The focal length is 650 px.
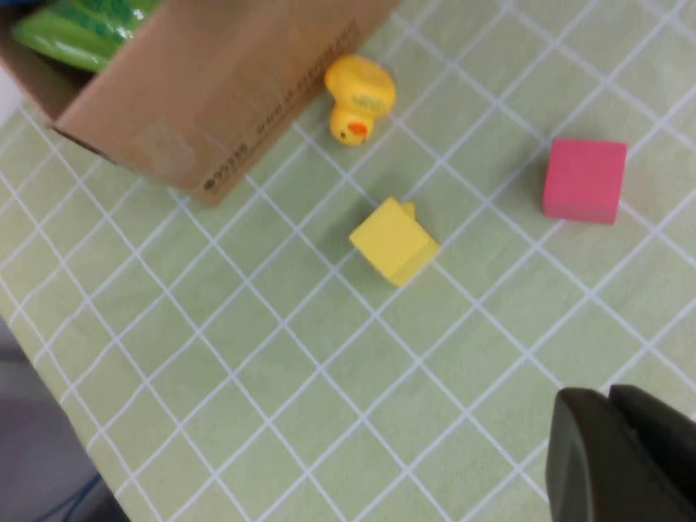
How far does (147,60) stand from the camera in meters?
0.332

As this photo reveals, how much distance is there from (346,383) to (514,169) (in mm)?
171

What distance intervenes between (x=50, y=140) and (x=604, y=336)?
44.6cm

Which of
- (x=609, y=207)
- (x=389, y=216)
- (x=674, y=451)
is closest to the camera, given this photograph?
(x=674, y=451)

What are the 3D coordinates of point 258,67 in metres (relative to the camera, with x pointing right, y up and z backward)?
(-0.052, 0.121, -0.394)

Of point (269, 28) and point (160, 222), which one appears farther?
point (160, 222)

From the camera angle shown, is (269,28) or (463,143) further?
(463,143)

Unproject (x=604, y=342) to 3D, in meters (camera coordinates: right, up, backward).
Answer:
(0.146, -0.041, -0.371)

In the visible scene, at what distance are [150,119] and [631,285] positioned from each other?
28.3 cm

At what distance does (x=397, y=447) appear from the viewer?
15.63 inches

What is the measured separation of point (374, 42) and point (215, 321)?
223mm

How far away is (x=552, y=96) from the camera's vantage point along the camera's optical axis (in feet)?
1.350

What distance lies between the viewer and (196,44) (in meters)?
0.347

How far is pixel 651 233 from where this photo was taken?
1.233 feet

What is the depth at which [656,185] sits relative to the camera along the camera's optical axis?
0.383 meters

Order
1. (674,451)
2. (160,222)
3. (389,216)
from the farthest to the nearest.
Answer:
(160,222), (389,216), (674,451)

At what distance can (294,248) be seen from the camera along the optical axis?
0.449 meters

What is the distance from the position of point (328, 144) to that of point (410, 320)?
0.138 m

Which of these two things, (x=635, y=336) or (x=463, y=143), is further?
(x=463, y=143)

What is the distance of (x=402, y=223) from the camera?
1.268 feet

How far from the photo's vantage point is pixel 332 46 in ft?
1.418

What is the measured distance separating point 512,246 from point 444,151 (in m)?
0.078

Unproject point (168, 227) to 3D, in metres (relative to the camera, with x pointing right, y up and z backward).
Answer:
(-0.130, 0.031, -0.486)
